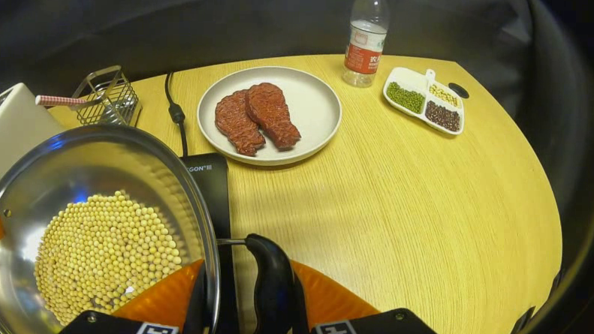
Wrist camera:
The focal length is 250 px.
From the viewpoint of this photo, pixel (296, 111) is 0.357 m away.
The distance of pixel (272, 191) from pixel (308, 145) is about 0.085 m.
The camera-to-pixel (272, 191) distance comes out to 0.286 m.
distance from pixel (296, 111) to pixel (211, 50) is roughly 0.234 m
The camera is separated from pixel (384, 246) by 0.250 m.
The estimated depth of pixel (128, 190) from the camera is 0.187 m.
